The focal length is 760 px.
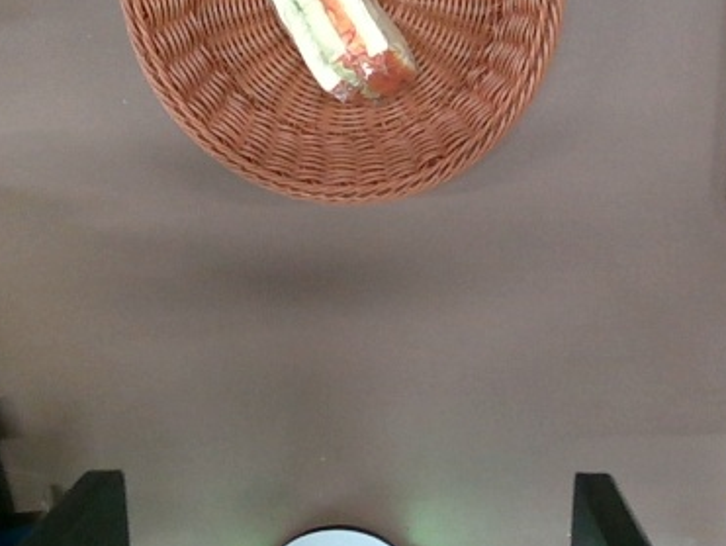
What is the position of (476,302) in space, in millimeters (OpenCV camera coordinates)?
(97, 25, 640)

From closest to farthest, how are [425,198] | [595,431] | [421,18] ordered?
[421,18], [425,198], [595,431]

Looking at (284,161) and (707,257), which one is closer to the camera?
(284,161)

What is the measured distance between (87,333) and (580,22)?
1.566 ft

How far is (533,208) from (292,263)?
202mm

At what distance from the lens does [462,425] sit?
69.1 cm

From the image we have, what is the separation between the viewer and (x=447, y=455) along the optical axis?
0.704 metres

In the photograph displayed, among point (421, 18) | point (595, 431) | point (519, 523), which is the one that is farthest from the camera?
point (519, 523)

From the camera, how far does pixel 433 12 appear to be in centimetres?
53.2

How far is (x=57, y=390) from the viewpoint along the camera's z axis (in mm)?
693

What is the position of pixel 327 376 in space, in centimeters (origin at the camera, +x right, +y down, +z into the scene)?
(-3.0, 9.1, 67.5)

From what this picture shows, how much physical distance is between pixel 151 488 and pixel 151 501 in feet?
0.052

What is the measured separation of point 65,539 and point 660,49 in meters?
0.544

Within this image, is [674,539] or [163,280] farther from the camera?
[674,539]

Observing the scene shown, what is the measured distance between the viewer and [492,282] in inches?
24.90

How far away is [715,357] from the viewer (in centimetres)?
65.2

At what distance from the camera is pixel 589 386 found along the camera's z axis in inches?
26.34

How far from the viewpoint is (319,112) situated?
0.569 meters

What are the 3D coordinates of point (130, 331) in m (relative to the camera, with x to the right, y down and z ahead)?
(-0.198, 0.050, 0.666)

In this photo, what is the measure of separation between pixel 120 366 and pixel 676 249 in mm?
486

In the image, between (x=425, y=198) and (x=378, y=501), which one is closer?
(x=425, y=198)

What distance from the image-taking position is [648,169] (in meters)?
0.587

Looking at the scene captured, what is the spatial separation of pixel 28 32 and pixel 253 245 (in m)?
0.229
